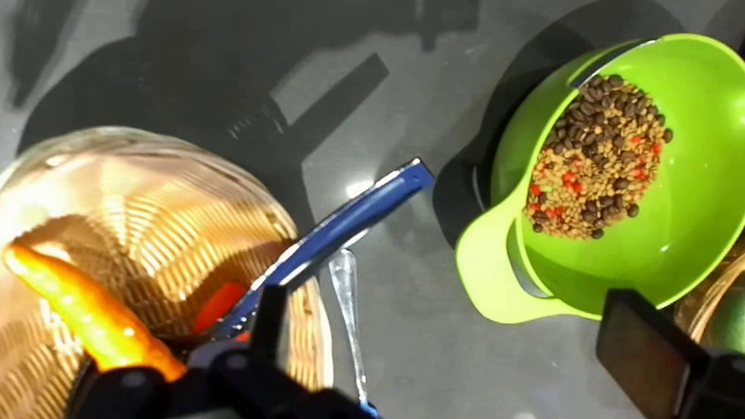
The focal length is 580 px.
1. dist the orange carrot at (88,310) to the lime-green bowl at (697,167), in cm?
approximately 42.3 centimeters
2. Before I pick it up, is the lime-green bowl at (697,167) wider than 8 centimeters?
yes
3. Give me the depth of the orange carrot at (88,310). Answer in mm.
approximately 246 millimeters
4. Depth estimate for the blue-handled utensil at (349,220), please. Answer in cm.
approximately 25.7 centimeters
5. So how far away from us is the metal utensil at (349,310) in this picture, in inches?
approximately 17.3 inches
